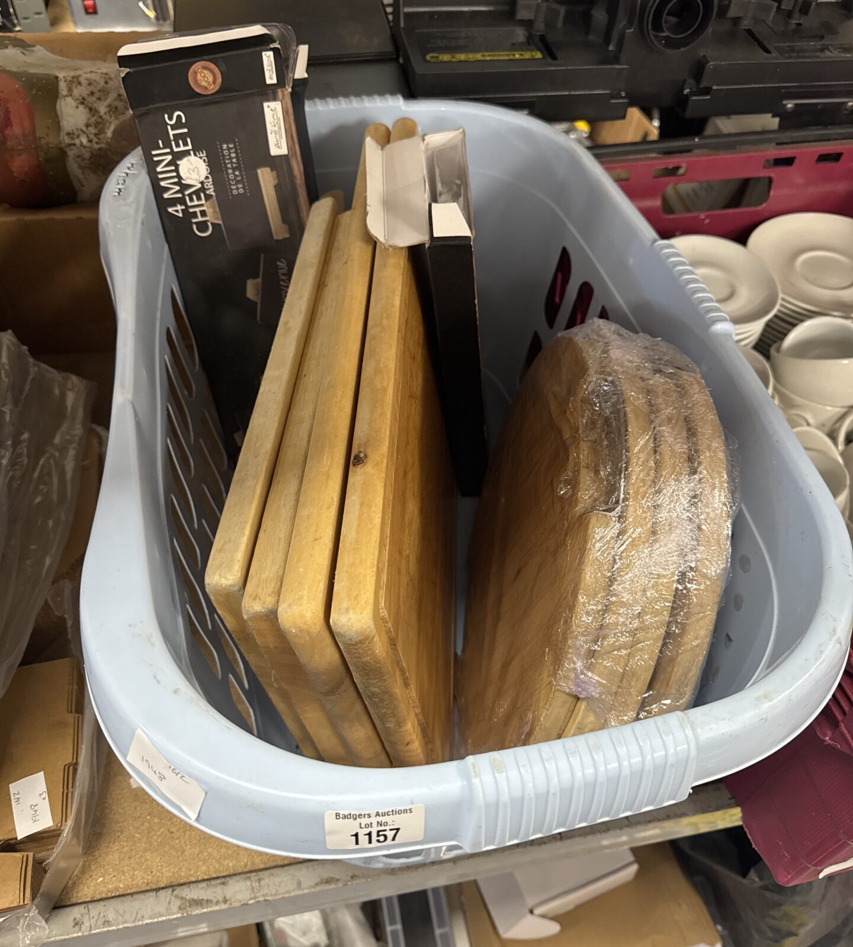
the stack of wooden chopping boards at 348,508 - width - 5 inches
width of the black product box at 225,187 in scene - 4 inches
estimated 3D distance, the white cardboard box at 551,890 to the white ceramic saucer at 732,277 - 20 inches
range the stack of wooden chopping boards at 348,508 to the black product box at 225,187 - 11 inches
